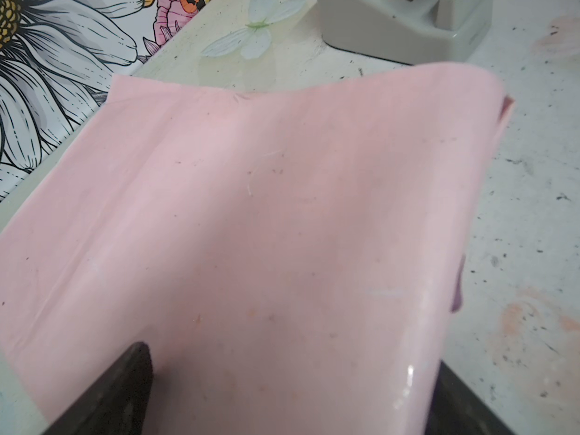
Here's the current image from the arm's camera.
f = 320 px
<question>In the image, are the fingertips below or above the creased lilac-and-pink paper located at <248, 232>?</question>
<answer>Below.</answer>
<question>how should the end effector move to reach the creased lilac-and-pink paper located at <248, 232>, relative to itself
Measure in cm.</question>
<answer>Left by 0.9 cm / up by 2.7 cm / forward by 2.5 cm.</answer>
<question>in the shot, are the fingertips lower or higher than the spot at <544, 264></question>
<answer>Lower.</answer>
